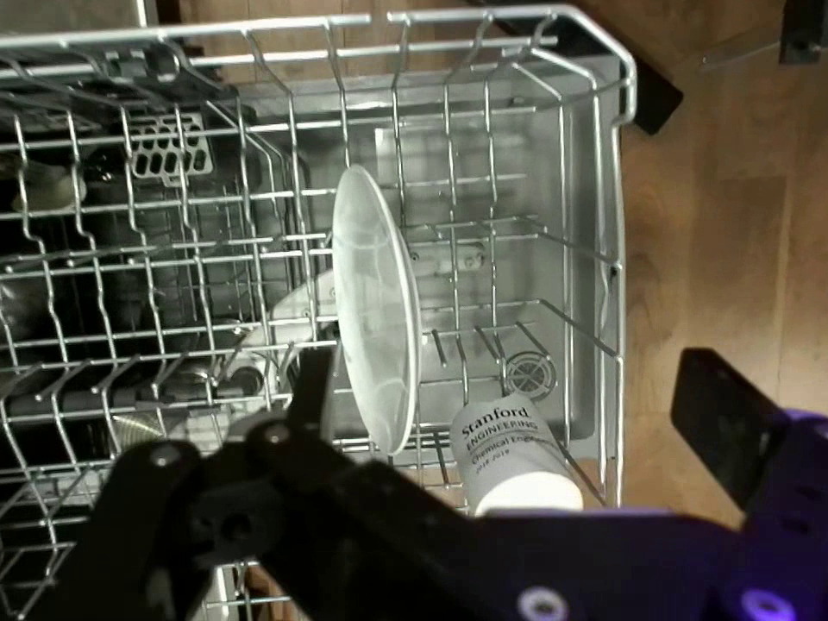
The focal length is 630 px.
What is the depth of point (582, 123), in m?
0.47
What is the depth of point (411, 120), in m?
0.51
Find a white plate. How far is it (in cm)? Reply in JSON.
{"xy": [373, 270], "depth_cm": 44.1}
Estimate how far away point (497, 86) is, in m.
0.49
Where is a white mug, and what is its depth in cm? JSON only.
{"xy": [514, 473], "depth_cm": 44.6}
